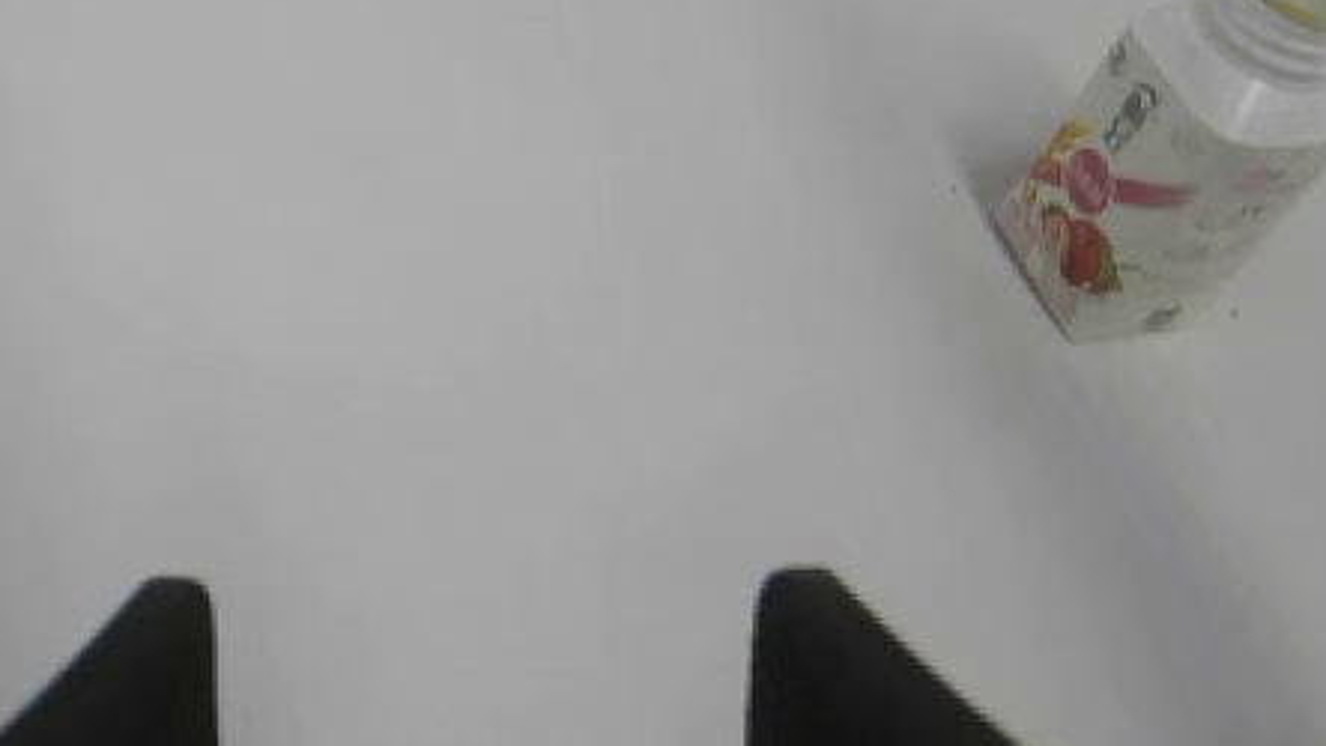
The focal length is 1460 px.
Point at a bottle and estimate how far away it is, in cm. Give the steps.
Location: (1219, 102)
Endpoints: (1101, 66), (1273, 219)
Size in pixels = √((1273 - 1101)² + (219 - 66)²) = 230 px
Real size ≈ 6.5 cm
Distance = focal length · real size / size in pixels = 1460 · 6.5 / 230 = 41.3 cm
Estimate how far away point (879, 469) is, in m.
0.440
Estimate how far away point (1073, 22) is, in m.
0.595
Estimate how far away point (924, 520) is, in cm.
42.9
